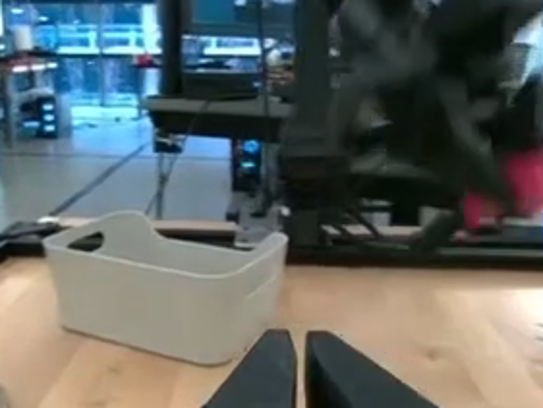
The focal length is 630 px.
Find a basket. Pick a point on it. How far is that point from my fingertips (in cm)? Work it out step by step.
Where the fingertips would meet: pixel (295, 351), depth ≈ 11.0 cm
Basket: pixel (174, 296), depth ≈ 50.1 cm
Ahead = object depth - fingertip depth = 50.1 - 11.0 = 39.1 cm
Right of the fingertips ≈ -6.0 cm
Down from the fingertips ≈ 2.4 cm
Distance = √(ahead² + right² + down²) = √(39.1² + (-6.0)² + 2.4²) = 39.6 cm
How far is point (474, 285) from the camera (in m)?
0.707
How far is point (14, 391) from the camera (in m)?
0.483
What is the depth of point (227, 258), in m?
0.618
